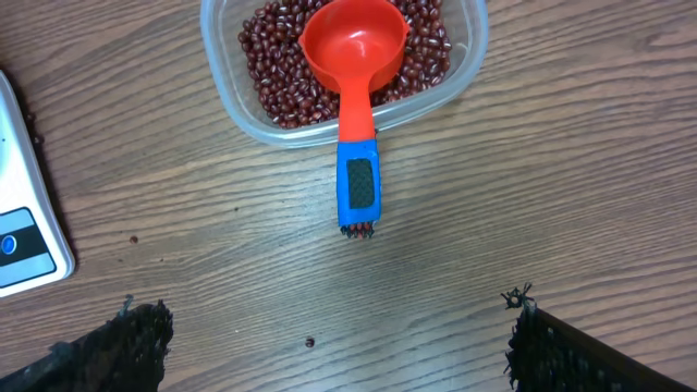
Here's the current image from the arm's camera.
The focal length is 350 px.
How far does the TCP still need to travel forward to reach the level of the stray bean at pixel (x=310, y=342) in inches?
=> 5.4 in.
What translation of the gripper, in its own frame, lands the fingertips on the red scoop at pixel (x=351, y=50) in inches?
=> Right: 0.1 in; up: 2.4 in; forward: 7.5 in.
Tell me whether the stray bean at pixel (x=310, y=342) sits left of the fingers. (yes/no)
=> Yes.
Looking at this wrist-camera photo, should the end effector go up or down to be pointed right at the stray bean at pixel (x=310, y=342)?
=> Down.
